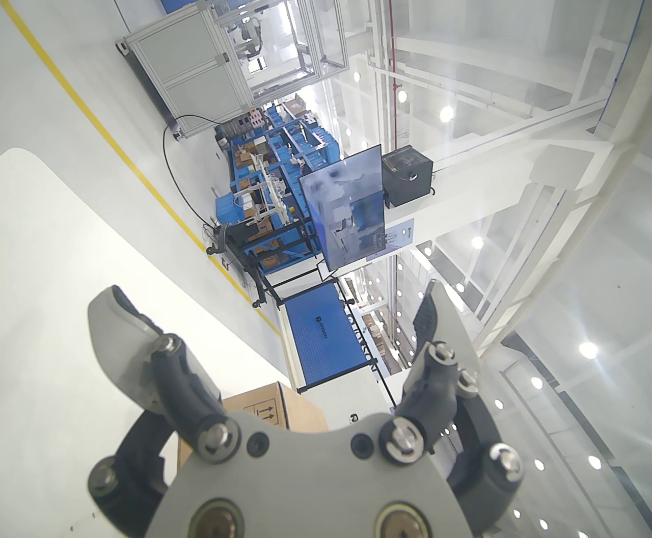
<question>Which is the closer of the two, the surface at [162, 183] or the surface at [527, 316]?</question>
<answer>surface at [162, 183]</answer>
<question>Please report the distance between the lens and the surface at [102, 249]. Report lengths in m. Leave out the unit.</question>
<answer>0.3</answer>
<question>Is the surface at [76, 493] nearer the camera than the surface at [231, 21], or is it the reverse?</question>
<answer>surface at [76, 493]</answer>
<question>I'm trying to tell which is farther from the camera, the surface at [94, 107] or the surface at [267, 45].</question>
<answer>surface at [267, 45]</answer>
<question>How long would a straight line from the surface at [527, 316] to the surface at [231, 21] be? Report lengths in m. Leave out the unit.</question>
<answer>6.6</answer>
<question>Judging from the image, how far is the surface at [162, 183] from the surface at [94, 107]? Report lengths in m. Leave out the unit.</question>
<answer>0.6</answer>
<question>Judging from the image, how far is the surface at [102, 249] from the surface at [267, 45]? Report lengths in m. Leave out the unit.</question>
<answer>4.3</answer>
